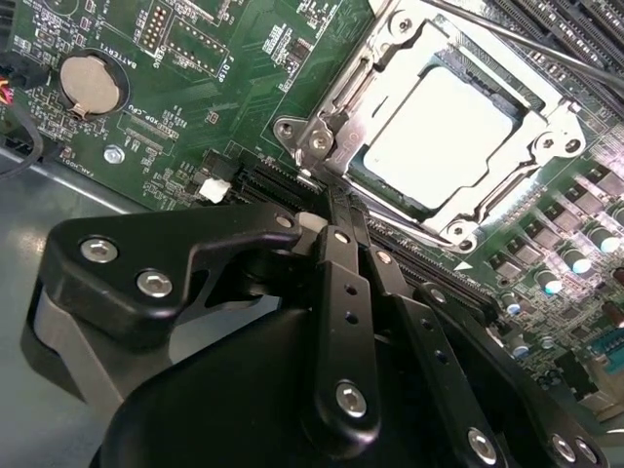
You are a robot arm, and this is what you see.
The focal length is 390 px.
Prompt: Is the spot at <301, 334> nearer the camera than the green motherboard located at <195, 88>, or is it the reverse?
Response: The spot at <301, 334>.

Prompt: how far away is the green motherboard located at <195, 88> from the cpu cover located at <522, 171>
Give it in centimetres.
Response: Approx. 12.7 centimeters.

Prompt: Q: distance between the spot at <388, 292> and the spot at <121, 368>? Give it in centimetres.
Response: Approx. 6.7 centimeters.

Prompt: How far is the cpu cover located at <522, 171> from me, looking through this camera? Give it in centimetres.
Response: Approx. 14.8 centimeters.

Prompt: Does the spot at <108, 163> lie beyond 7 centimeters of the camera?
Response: Yes.

